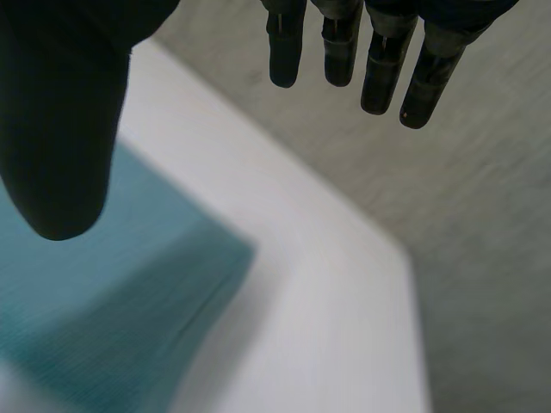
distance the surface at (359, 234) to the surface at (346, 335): 0.25 m.
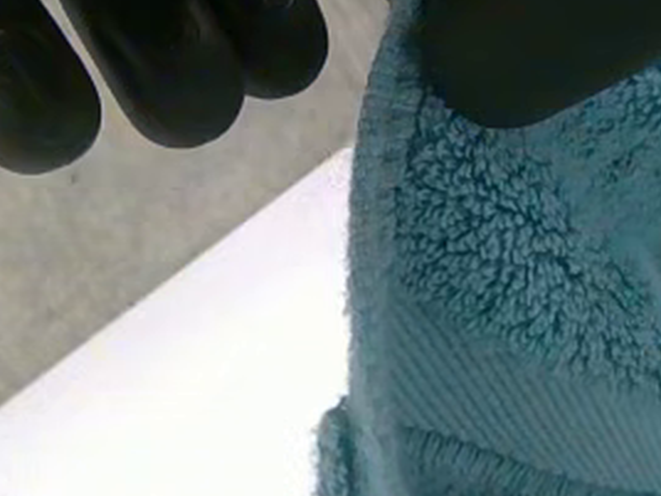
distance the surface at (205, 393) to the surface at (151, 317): 0.15 m.
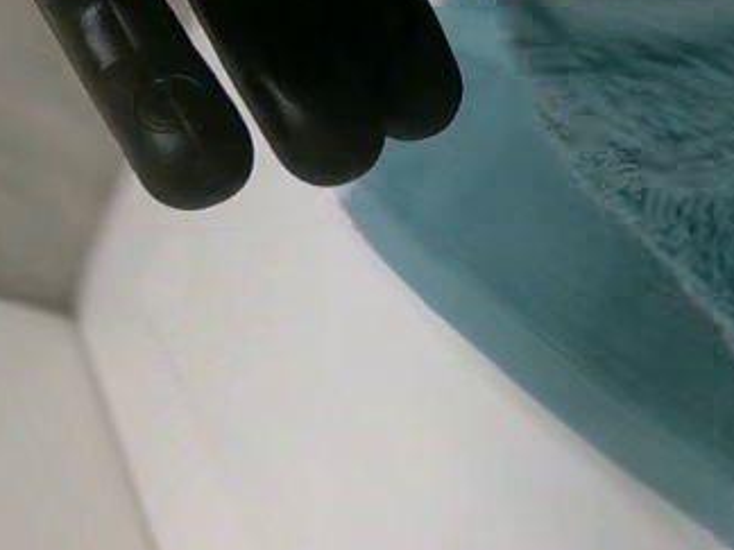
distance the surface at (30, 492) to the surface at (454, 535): 0.27 m.
